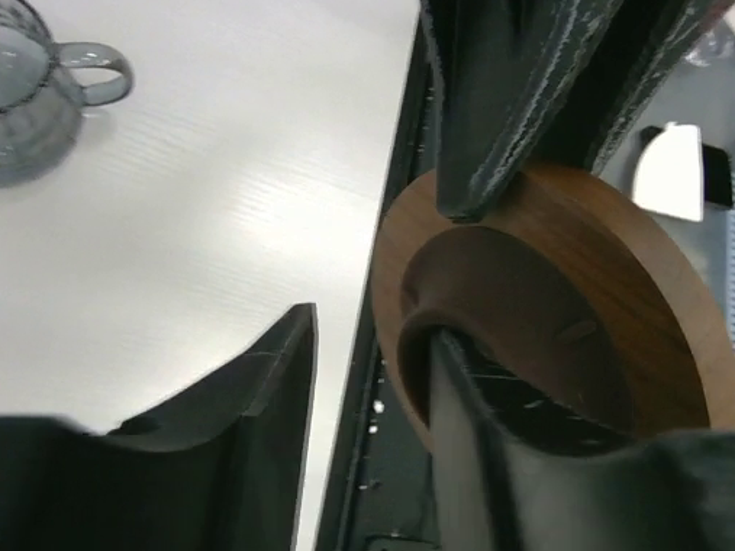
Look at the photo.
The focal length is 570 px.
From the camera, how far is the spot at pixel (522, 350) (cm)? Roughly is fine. 12 cm
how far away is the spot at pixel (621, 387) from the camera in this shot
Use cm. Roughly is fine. 10 cm
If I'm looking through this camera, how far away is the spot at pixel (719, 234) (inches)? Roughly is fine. 28 in
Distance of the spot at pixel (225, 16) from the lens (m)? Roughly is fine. 0.45 m
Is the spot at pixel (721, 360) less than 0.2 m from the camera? yep
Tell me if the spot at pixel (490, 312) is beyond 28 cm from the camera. nope
